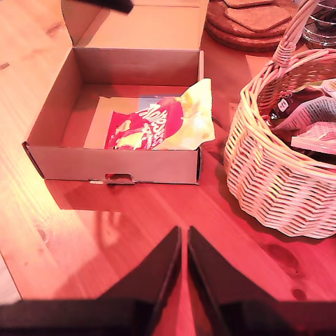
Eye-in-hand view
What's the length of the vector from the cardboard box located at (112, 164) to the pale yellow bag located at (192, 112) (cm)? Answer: 11.6 centimeters
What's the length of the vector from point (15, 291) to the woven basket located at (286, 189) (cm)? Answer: 28.2 centimeters
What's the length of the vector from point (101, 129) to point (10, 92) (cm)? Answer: 18.3 centimeters
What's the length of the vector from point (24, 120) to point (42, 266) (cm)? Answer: 24.0 centimeters
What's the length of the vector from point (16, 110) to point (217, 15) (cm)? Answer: 39.7 centimeters
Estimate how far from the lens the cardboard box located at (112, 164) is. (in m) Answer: 0.370 meters
